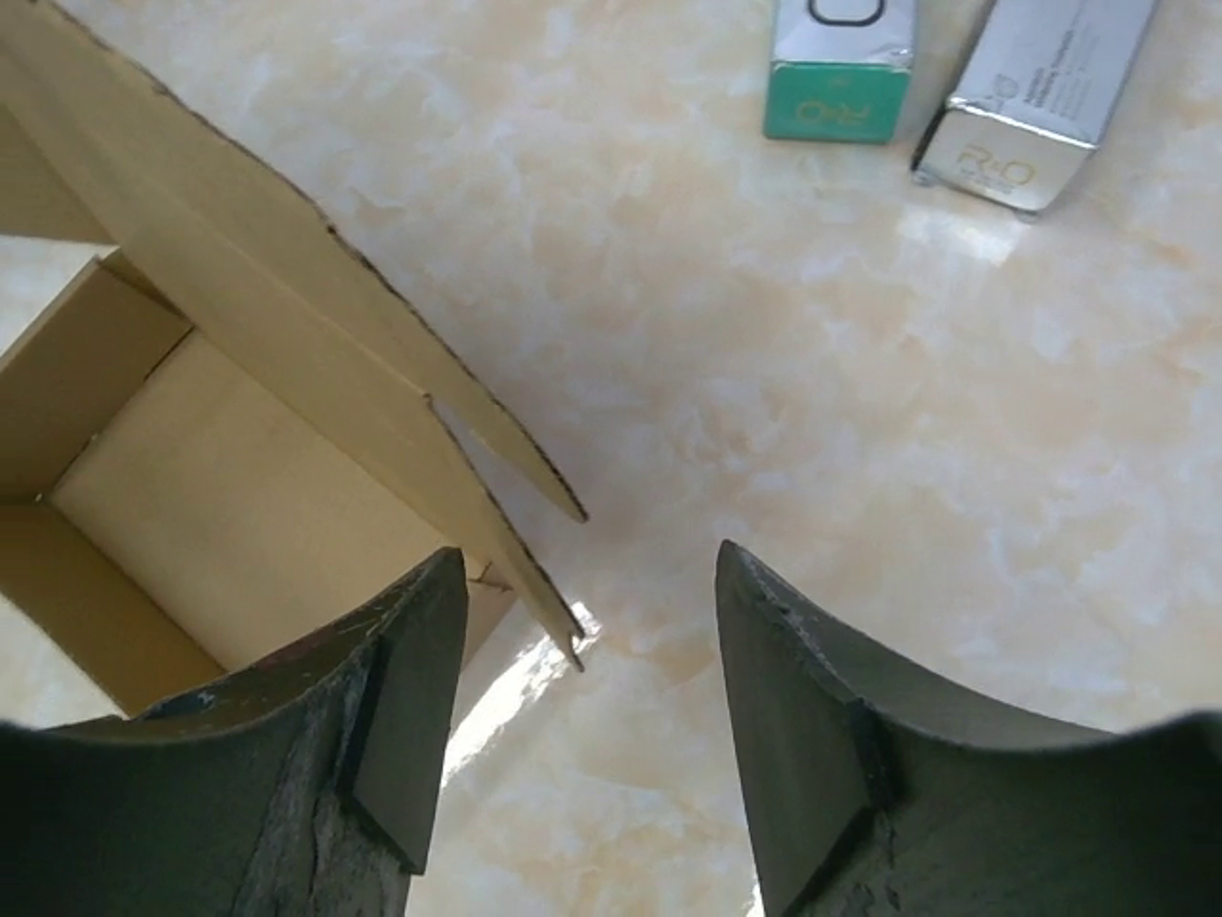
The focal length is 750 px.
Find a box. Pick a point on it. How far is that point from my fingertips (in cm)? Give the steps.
Where the fingertips would meet: pixel (592, 566), depth ≈ 14.9 cm
Box: pixel (1028, 109), depth ≈ 23.3 cm
Ahead = object depth − fingertip depth = 23.3 − 14.9 = 8.4 cm
Right of the fingertips ≈ 13.5 cm
Down from the fingertips ≈ -13.2 cm
Straight-line distance = √(ahead² + right² + down²) = √(8.4² + 13.5² + (-13.2)²) = 20.7 cm
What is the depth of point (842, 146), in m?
0.284
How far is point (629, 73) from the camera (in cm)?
30.4
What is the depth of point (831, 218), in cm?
27.8
